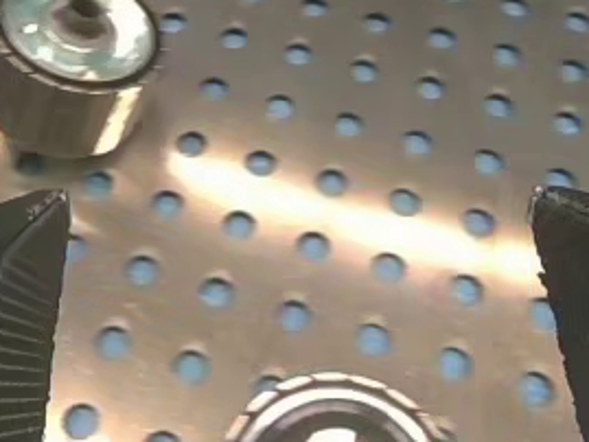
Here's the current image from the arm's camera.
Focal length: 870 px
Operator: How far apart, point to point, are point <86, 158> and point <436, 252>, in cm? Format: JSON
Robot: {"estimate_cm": 8.0}
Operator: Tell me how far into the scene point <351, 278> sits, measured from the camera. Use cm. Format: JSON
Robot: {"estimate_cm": 18.9}
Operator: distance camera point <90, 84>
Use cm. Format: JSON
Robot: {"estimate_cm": 16.8}
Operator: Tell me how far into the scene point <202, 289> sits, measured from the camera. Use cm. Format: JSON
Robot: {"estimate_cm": 18.5}
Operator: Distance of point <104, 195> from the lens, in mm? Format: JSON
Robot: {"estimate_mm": 192}
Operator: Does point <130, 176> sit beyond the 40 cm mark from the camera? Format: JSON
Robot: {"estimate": false}
